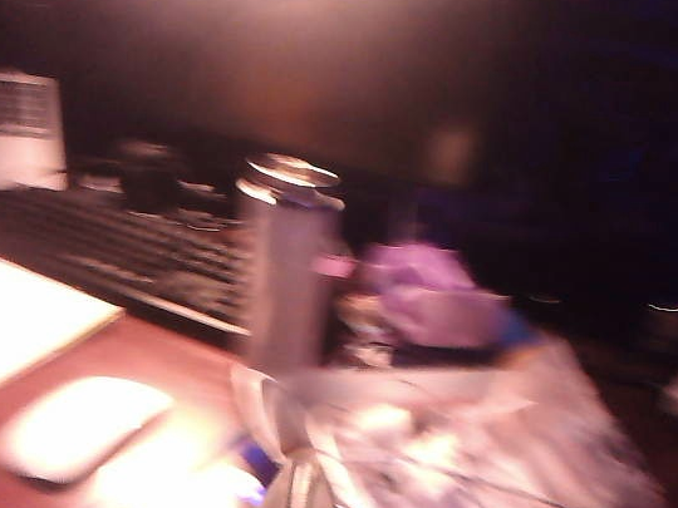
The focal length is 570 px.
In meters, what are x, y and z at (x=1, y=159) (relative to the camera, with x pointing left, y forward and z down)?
(0.484, 0.839, -0.136)

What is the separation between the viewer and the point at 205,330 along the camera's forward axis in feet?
1.873

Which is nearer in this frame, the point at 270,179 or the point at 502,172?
the point at 270,179

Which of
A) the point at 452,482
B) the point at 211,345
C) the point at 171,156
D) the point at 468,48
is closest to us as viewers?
the point at 452,482

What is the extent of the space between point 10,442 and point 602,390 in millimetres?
531

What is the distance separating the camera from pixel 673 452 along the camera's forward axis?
50.4 centimetres

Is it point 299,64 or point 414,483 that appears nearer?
point 414,483

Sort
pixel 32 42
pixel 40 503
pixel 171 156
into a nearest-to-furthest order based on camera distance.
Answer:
pixel 40 503, pixel 171 156, pixel 32 42

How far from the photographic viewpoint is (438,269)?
598mm

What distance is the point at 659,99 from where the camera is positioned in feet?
2.363

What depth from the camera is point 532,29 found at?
2.247 feet

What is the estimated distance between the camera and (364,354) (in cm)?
58.1

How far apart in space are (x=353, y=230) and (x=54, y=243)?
15.15 inches

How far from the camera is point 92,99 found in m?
0.891

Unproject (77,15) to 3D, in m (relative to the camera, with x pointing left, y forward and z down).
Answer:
(0.382, 0.844, -0.349)

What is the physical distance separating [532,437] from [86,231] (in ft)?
1.875

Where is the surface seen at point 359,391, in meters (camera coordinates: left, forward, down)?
(-0.015, 0.407, 0.098)

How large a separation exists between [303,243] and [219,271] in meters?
0.235

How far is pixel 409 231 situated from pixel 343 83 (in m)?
0.213

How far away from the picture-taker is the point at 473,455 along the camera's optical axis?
349 mm

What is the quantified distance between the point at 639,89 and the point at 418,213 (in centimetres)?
32.4

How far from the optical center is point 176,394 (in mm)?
496

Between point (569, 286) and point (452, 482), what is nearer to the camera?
point (452, 482)
